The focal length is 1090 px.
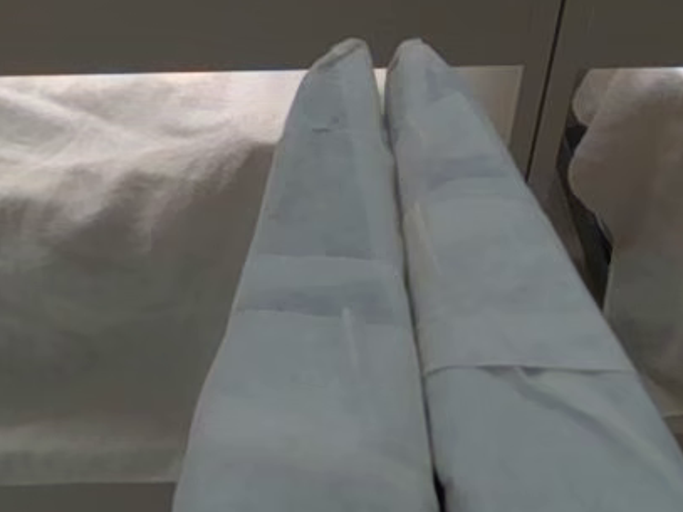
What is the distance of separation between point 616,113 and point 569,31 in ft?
1.024

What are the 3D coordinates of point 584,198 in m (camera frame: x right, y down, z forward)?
(0.214, -0.052, 0.984)

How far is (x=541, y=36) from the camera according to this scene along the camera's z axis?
0.622 metres

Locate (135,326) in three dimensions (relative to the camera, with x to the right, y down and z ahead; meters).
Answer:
(-0.168, 0.056, 0.887)

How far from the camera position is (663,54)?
63.8 centimetres

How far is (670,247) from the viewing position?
0.941 m

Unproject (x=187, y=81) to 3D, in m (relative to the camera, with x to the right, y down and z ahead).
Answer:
(-0.126, -0.142, 0.875)

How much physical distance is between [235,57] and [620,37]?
0.723ft

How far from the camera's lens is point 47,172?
0.858 meters

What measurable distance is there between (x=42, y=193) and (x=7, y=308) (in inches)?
3.94

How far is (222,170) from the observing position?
841 millimetres

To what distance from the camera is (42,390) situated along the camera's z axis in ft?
2.978

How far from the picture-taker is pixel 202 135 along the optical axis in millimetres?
850

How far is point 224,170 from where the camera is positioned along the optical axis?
0.841m

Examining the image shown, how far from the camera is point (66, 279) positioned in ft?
2.846
